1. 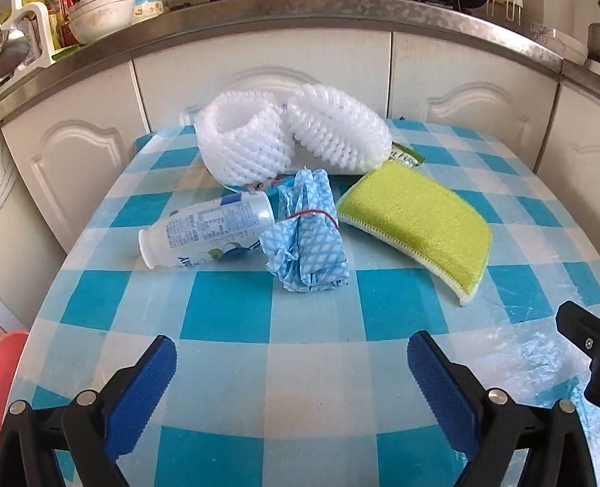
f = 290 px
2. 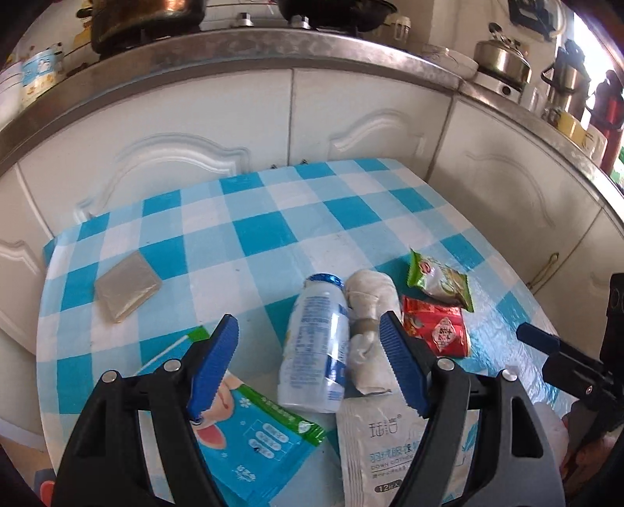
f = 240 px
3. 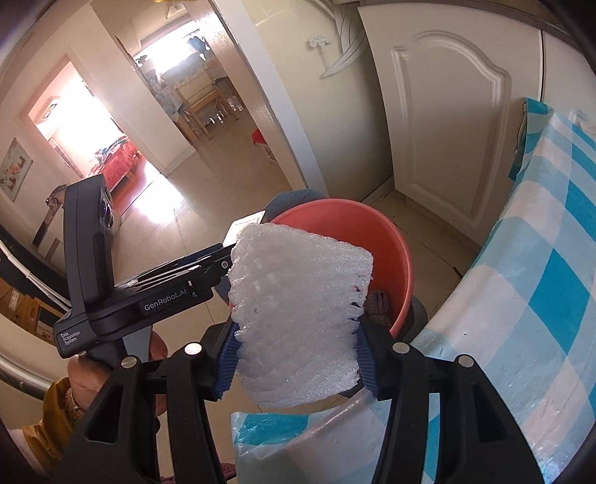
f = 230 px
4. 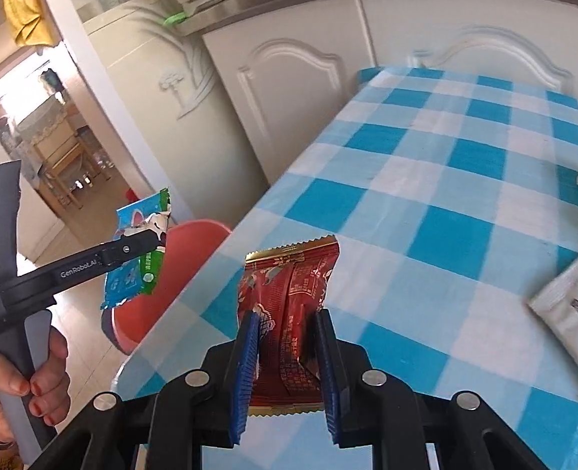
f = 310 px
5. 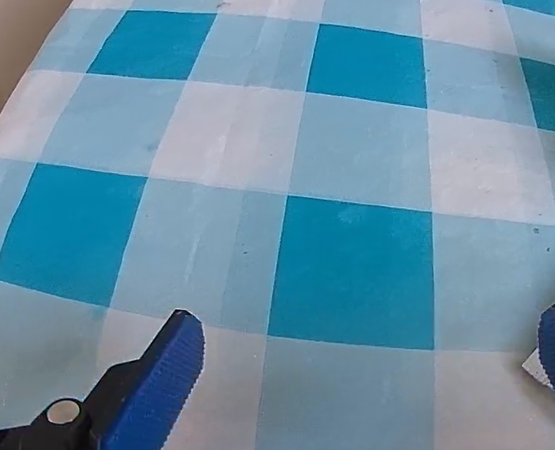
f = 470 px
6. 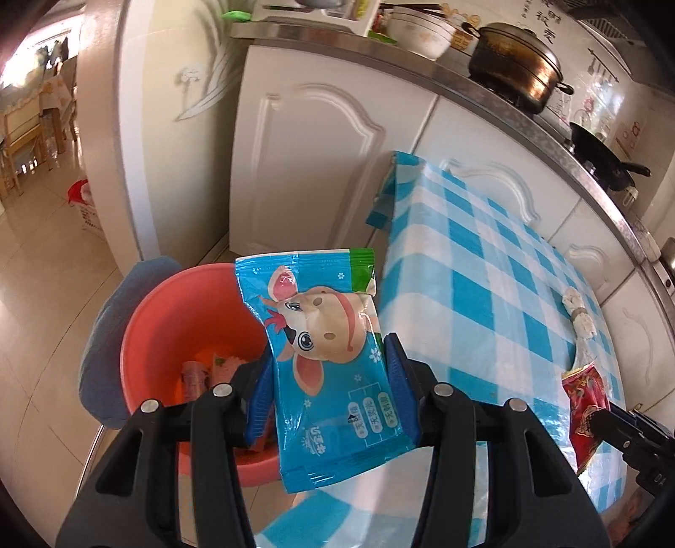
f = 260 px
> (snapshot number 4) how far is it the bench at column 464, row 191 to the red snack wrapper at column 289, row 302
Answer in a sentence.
The real-world distance between the bench at column 464, row 191 and the red snack wrapper at column 289, row 302 is approximately 197mm.
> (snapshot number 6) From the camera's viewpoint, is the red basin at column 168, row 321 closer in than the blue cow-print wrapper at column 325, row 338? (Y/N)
N.
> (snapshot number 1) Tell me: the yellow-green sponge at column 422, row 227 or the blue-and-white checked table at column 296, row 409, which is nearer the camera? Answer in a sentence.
Of the yellow-green sponge at column 422, row 227 and the blue-and-white checked table at column 296, row 409, nearest the camera position is the blue-and-white checked table.
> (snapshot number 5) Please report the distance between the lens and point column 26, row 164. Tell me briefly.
Point column 26, row 164 is at a depth of 190mm.
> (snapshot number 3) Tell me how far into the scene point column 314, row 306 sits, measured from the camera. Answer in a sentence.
Judging by eye, point column 314, row 306 is 98mm from the camera.
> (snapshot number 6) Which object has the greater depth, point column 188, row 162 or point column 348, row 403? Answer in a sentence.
In terms of distance to the camera, between point column 188, row 162 and point column 348, row 403 the larger belongs to point column 188, row 162.
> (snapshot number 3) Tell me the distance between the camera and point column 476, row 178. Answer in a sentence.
The distance from the camera to point column 476, row 178 is 417mm.
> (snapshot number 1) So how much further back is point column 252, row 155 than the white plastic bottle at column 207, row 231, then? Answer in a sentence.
The front-to-back separation from the white plastic bottle at column 207, row 231 back to point column 252, row 155 is 34mm.
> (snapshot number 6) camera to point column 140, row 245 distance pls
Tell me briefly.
Point column 140, row 245 sits 451mm from the camera.
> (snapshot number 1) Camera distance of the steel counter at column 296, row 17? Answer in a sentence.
From the lens, the steel counter at column 296, row 17 is about 305mm away.
